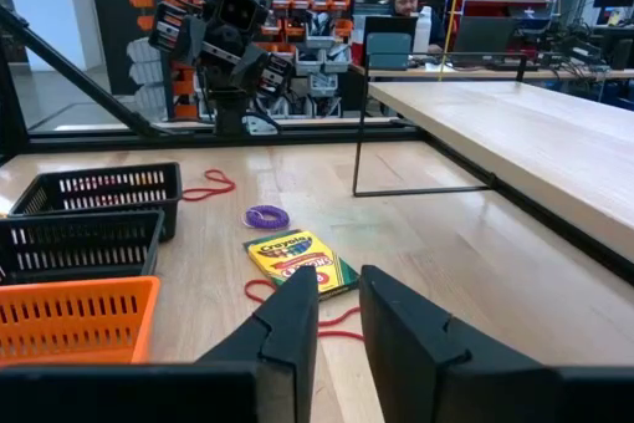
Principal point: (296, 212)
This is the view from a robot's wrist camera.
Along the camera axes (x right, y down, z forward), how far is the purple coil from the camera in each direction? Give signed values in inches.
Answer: (-1.5, 0.2, 18.9)
